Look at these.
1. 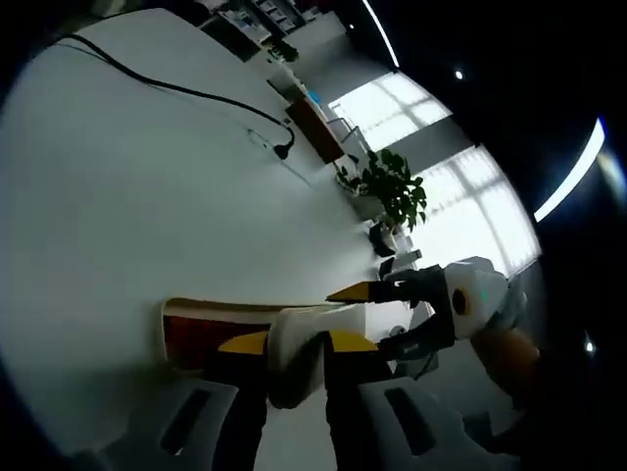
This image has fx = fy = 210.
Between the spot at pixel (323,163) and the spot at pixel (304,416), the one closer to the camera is the spot at pixel (304,416).
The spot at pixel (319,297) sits 31.8 cm from the camera.
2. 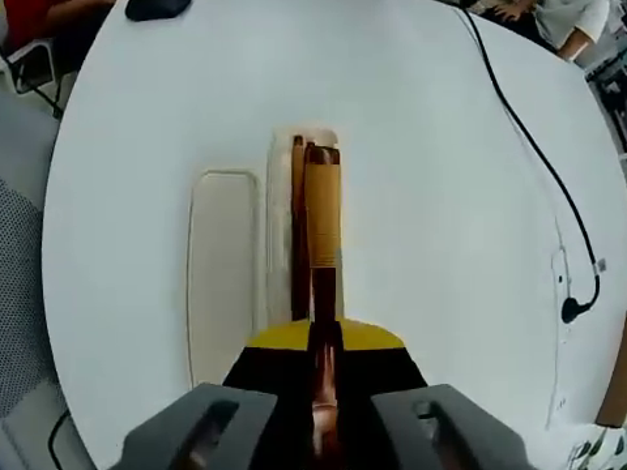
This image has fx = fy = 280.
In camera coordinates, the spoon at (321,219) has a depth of 12.4 cm.
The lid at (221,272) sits 19.7 cm from the camera.
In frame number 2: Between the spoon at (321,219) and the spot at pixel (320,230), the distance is 0.5 cm.
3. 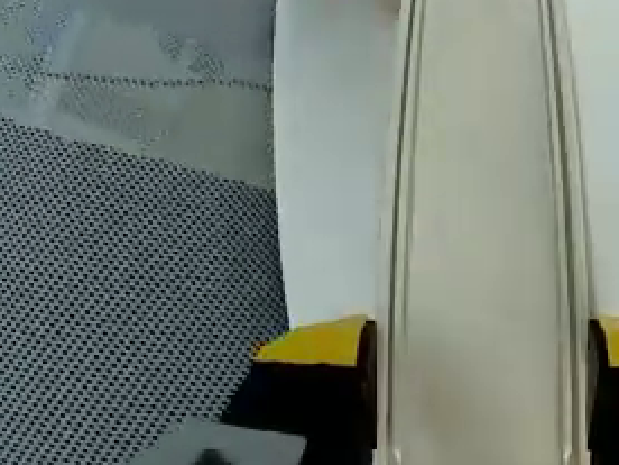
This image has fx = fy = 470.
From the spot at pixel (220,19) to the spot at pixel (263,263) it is 16.8 cm.
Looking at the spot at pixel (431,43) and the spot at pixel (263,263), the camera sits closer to the spot at pixel (431,43).
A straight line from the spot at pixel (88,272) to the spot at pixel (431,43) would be 21.2 cm long.
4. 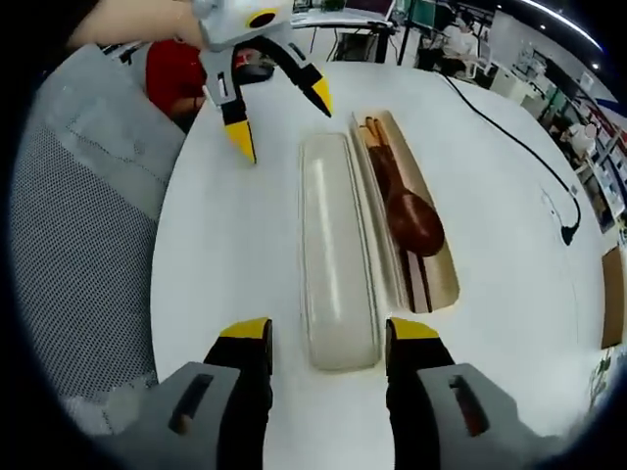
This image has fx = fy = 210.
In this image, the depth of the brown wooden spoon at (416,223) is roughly 13.1 cm.
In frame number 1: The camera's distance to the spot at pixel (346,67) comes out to 360.9 cm.
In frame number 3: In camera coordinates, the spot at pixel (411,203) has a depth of 13.3 cm.
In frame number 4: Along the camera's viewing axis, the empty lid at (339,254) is 16.5 cm out.
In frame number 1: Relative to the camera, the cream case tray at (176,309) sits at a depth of 11.9 cm.
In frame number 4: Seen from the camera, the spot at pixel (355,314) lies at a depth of 14.4 cm.
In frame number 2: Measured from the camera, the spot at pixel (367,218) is 22.4 cm away.
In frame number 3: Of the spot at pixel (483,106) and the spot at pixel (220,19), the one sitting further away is the spot at pixel (220,19).
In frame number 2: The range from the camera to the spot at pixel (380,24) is 27.3 cm.
